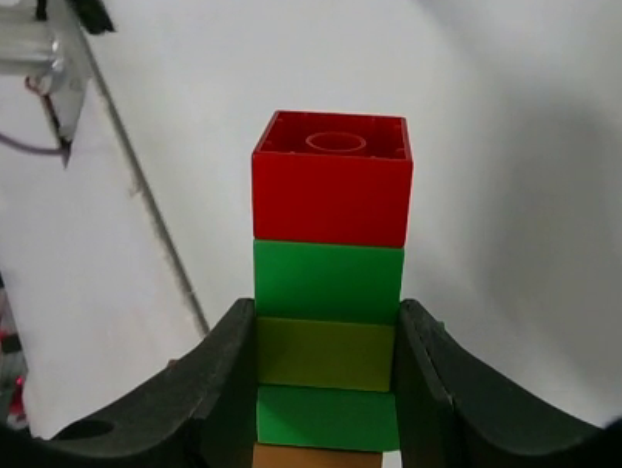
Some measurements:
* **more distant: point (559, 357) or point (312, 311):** point (559, 357)
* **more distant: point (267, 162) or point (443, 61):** point (443, 61)
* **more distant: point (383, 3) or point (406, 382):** point (383, 3)
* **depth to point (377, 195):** 121 millimeters
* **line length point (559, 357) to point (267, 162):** 153 millimeters
